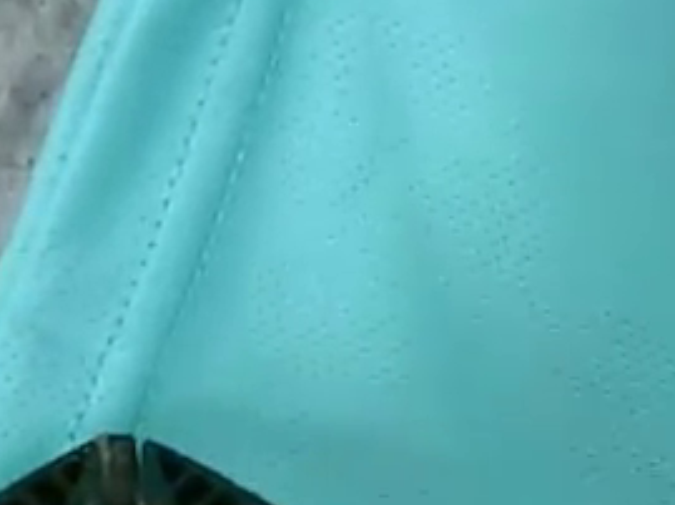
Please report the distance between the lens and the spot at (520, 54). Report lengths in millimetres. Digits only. 137
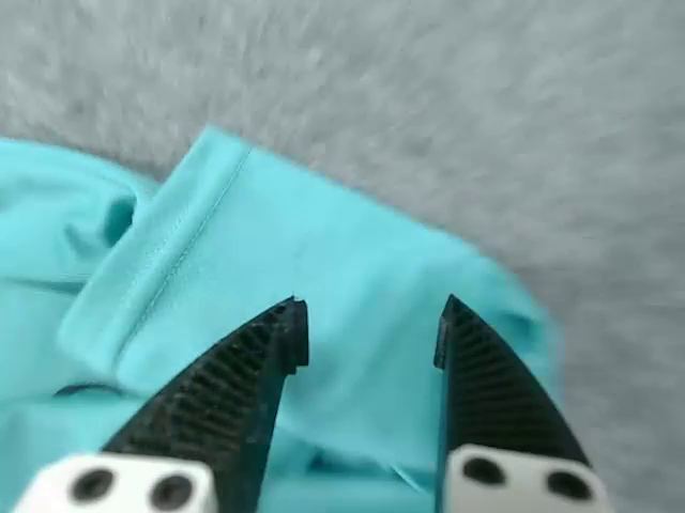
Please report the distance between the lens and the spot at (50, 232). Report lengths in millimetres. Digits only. 164
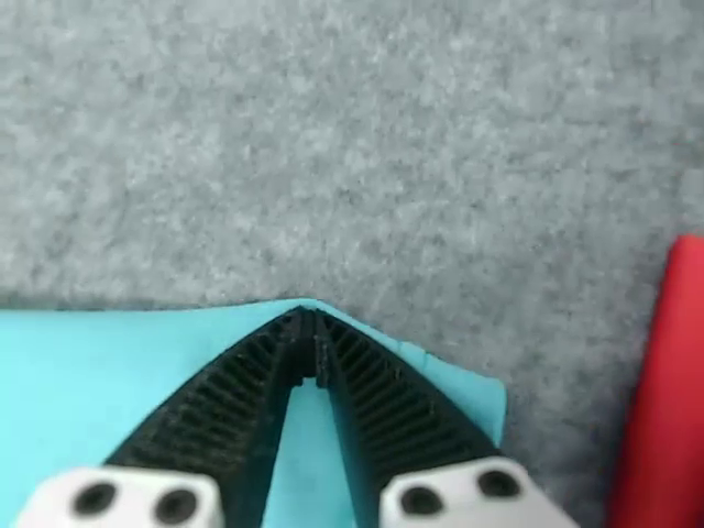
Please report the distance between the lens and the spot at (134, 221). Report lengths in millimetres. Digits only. 123
